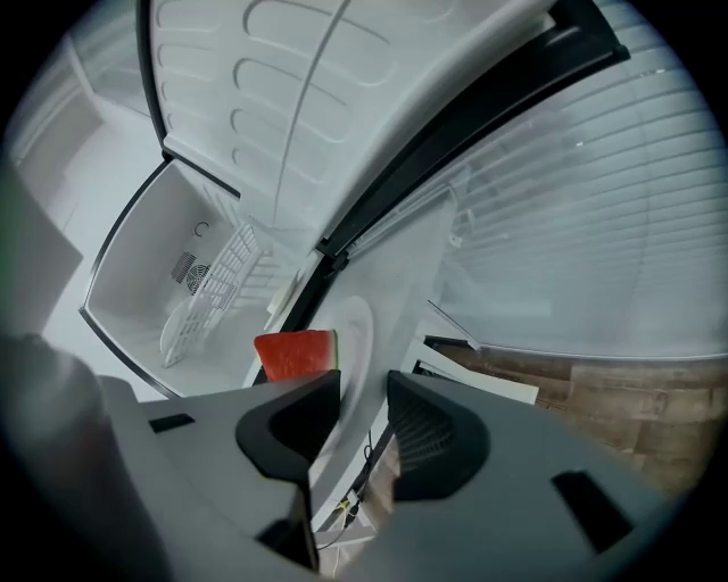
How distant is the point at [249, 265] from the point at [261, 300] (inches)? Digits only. 4.3
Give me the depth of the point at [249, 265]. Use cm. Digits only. 44.7
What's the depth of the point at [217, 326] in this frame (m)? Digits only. 0.391
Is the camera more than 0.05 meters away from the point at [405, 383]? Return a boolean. true
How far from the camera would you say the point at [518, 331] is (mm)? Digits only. 462
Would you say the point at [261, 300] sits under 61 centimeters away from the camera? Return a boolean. true
